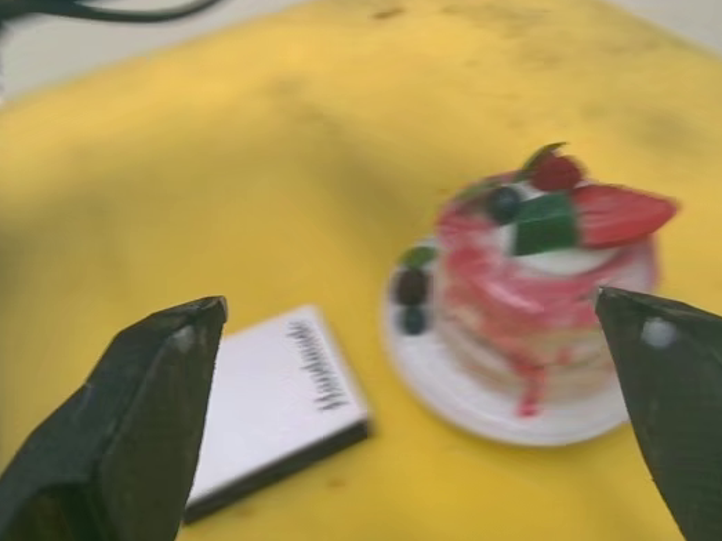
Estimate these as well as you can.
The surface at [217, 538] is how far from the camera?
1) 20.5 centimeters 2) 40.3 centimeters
1)

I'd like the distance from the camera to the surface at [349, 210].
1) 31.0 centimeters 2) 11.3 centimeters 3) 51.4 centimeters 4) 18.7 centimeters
1)

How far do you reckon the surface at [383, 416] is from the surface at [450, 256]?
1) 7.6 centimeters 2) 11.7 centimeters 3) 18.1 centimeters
1)

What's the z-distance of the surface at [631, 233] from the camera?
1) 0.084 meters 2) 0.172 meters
2)

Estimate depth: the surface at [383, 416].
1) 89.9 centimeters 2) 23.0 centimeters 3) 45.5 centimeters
2)

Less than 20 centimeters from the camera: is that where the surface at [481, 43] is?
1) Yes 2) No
2)

